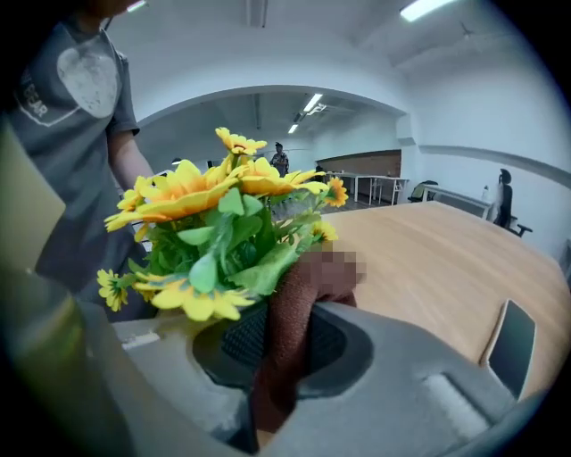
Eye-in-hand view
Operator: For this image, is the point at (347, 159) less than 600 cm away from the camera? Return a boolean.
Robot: true
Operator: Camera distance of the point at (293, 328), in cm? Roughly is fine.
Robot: 9 cm
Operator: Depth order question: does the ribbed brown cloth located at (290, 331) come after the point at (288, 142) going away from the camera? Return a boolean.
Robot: false
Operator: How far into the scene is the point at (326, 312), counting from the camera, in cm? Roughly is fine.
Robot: 9 cm
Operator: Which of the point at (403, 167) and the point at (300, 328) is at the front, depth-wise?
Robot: the point at (300, 328)
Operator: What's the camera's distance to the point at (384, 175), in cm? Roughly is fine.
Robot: 301 cm
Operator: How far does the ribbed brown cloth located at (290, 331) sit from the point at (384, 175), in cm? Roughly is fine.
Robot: 419 cm
